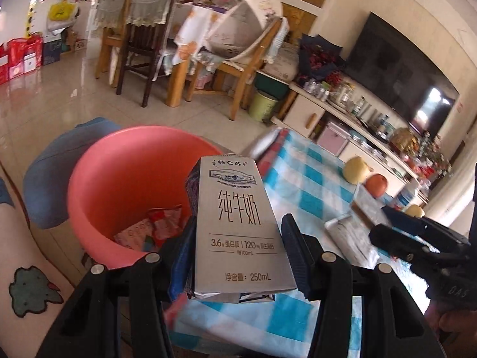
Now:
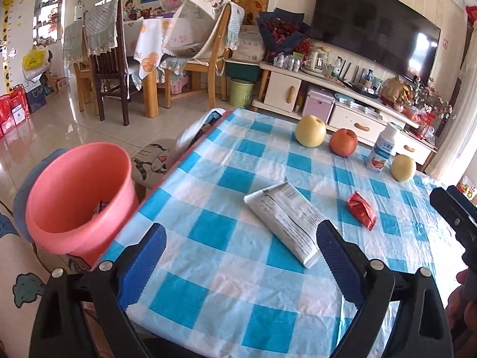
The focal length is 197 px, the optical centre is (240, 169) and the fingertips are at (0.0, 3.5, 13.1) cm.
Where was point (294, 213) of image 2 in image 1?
[358, 242]
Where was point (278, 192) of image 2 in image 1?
[347, 223]
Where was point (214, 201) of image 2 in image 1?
[301, 222]
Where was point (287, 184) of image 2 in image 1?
[352, 217]
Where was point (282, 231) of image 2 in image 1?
[352, 256]
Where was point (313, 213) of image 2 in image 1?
[368, 243]
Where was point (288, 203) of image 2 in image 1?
[354, 233]
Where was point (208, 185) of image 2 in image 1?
[291, 205]
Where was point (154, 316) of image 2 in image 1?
[273, 338]
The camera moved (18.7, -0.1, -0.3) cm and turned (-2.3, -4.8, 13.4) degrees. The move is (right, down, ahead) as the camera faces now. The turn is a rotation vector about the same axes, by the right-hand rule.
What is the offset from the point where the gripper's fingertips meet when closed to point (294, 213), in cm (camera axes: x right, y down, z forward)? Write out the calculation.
In image 1: (358, 242)
Lens distortion: too large to triangulate
Estimated depth ≈ 28.9 cm
Right of the camera ≈ 8.1 cm
Down from the camera ≈ 6.8 cm
Offset = (right, down, depth) − fingertips = (8.1, 6.8, 28.9) − (0.0, 3.5, 13.1) = (8.1, 3.3, 15.8) cm
Would closing now pinch that exact spot? no
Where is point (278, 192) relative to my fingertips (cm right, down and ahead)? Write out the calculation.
In image 1: (347, 223)
Lens distortion: too large to triangulate
Estimated depth ≈ 31.2 cm
Right of the camera = (x − centre x) × depth / focal length = (278 − 240) × 31.2 / 197 = 6.0 cm
Down from the camera = (y − centre y) × depth / focal length = (192 − 169) × 31.2 / 197 = 3.6 cm
Offset = (right, down, depth) − fingertips = (6.0, 3.6, 31.2) − (0.0, 3.5, 13.1) = (6.0, 0.1, 18.1) cm
Would closing now pinch that exact spot? no
